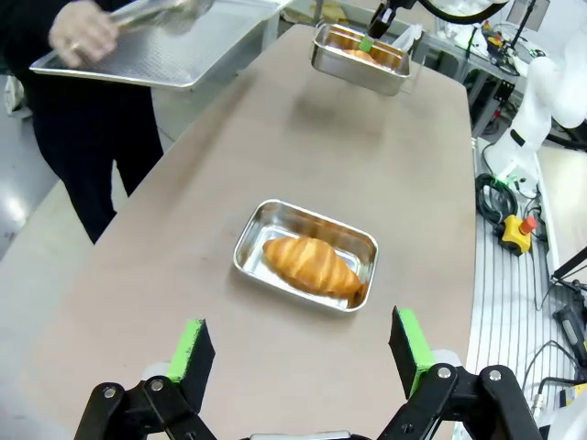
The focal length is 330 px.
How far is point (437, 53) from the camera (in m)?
2.28
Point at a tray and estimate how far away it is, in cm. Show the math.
Pixel: (276, 219)
Opposite edges: (242, 232), (372, 279)
Size in the image = sqrt((372 - 242)^2 + (279 - 232)^2) = 138 px
Real size ≈ 19.2 cm
Depth = focal length * real size / size in the image = 330 * 19.2 / 138 = 45.9 cm
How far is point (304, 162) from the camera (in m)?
0.61
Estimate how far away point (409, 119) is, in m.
0.75
